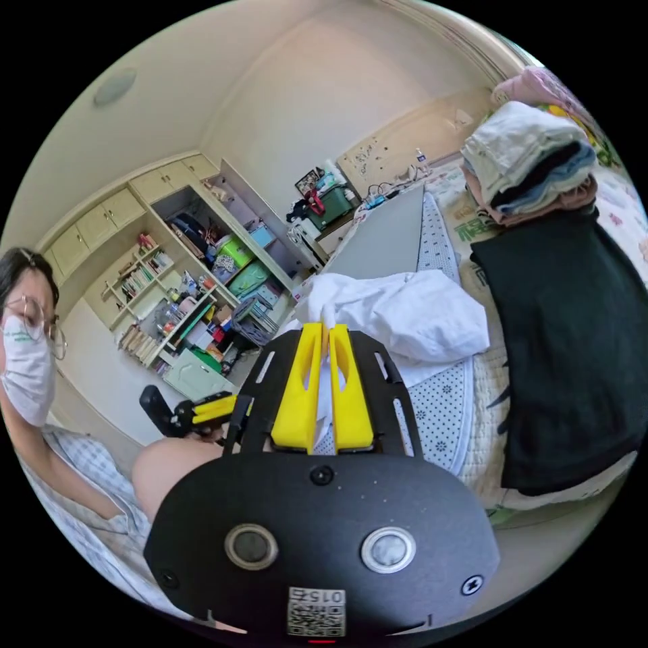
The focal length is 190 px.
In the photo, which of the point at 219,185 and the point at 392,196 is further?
the point at 219,185

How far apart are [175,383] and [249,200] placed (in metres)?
3.594

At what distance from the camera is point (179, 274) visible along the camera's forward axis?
2.896m

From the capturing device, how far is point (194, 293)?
2.782m

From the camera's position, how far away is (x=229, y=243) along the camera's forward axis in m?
3.021

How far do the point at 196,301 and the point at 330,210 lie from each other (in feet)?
8.375

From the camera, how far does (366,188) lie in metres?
2.403

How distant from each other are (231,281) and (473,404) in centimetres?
360.5

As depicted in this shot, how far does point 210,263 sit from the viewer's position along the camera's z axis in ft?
9.478

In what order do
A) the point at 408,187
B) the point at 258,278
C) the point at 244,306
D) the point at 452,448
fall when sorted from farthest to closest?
the point at 258,278 → the point at 244,306 → the point at 408,187 → the point at 452,448

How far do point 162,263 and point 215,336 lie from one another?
172.6 centimetres

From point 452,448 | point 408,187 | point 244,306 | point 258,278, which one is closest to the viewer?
point 452,448

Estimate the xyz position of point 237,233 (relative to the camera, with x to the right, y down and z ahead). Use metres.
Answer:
(-1.599, -1.781, 3.031)

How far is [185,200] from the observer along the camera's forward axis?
264.0cm

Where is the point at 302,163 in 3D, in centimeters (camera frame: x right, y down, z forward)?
(-39.3, -281.4, 246.5)

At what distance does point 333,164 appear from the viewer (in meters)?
2.320

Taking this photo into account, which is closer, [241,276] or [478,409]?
[478,409]

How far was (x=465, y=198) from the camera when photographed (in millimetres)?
707

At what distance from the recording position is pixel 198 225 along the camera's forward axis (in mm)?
2841

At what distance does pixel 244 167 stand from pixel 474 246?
416.6 cm

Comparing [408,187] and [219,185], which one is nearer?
[408,187]

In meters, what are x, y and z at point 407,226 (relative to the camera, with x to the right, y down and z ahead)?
(0.455, -0.585, 0.919)

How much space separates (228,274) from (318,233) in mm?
1696
